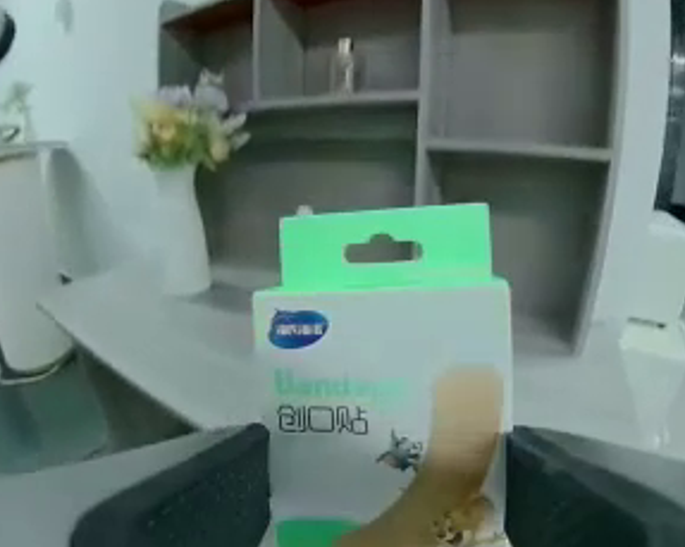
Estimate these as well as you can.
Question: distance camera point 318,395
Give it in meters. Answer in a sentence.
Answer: In this image, the depth of point 318,395 is roughly 0.092 meters.

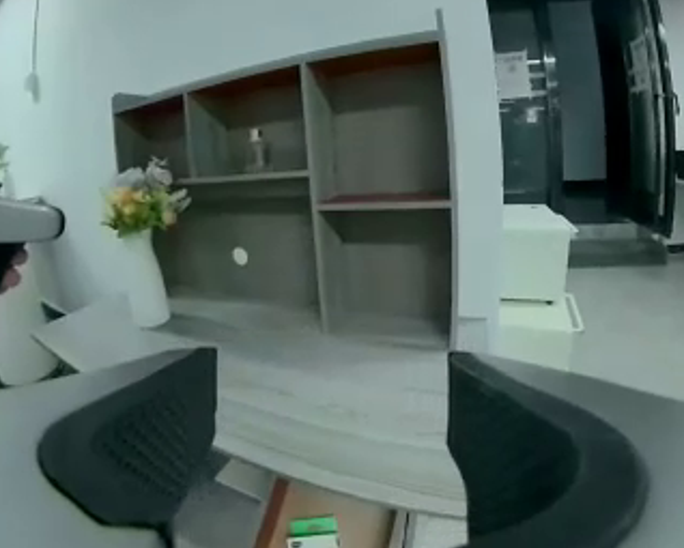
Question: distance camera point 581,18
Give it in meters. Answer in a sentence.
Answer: In this image, the depth of point 581,18 is roughly 2.060 meters.

